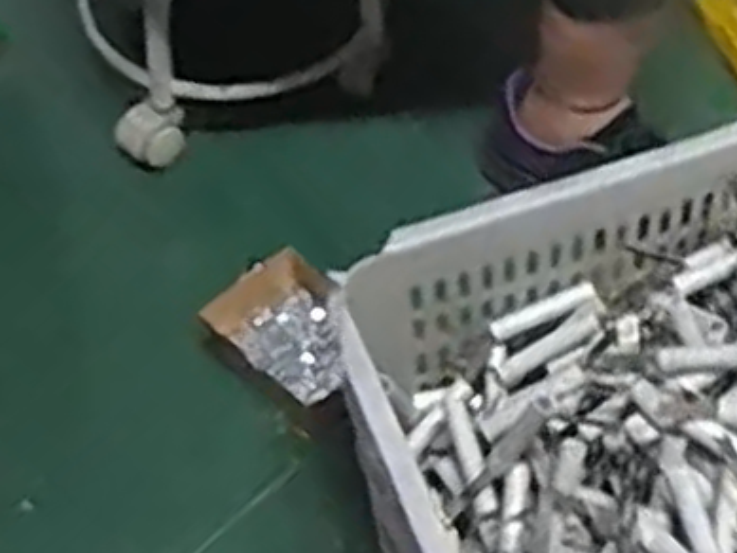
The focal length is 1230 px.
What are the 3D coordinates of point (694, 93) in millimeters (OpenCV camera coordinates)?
(346, -195, 1284)

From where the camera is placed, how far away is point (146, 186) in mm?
1210

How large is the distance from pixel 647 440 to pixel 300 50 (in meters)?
0.590

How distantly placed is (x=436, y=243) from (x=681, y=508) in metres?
0.222

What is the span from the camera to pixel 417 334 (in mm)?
841

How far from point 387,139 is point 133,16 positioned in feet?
0.885

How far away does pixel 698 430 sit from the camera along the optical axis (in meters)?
0.688

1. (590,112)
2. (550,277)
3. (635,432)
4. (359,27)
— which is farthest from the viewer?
(359,27)

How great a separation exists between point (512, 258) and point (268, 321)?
1.135 ft

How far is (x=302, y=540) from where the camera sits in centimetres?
96.4

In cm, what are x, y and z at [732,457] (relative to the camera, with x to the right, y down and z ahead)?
(21.4, 10.6, 70.3)

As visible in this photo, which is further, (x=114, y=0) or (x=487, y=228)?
(x=114, y=0)

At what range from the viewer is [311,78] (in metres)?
1.212

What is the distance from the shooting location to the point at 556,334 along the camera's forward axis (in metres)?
0.834

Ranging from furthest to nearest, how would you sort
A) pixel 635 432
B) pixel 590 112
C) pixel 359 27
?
pixel 359 27 → pixel 590 112 → pixel 635 432

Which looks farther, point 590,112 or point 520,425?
point 590,112

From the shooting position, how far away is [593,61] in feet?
3.344

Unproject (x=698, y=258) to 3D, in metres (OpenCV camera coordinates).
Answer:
(0.228, -0.013, 0.833)

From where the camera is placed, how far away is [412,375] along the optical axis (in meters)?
0.871

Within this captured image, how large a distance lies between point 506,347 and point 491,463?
102 millimetres

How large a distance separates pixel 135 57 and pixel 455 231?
1.788 ft

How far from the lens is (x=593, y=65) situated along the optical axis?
1.021m
